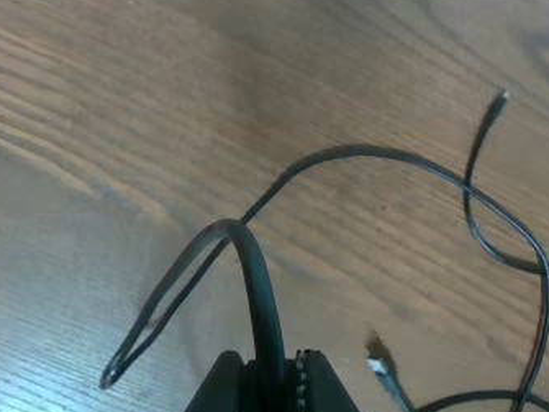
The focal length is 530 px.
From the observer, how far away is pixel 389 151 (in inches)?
15.79

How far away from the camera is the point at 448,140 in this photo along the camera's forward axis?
0.412 metres

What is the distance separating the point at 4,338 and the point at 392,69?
0.331m

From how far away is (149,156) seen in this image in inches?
14.39

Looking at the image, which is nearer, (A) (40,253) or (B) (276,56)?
(A) (40,253)

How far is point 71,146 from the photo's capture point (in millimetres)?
356

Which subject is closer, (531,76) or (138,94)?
(138,94)

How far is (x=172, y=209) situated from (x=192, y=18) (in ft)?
0.452

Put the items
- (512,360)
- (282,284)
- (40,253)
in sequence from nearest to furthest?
1. (40,253)
2. (282,284)
3. (512,360)

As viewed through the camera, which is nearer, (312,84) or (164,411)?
(164,411)

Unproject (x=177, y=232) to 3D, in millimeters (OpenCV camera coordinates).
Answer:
(-66, 18, 365)

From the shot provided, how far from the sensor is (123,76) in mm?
367

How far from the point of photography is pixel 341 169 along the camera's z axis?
39.3 cm

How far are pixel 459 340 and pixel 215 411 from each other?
366mm

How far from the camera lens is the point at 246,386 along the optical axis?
3.36 inches

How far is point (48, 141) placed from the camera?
13.90 inches

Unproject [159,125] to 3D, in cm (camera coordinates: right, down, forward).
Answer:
(-8.0, -5.6, 36.9)

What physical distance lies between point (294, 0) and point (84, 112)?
0.174m

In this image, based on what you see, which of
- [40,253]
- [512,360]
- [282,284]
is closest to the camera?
[40,253]

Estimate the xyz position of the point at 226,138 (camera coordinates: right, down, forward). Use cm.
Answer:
(-3.4, -4.8, 37.8)

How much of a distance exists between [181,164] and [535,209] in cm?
27.9

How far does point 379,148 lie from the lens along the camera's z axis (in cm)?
40.0

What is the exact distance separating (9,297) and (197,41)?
214 millimetres
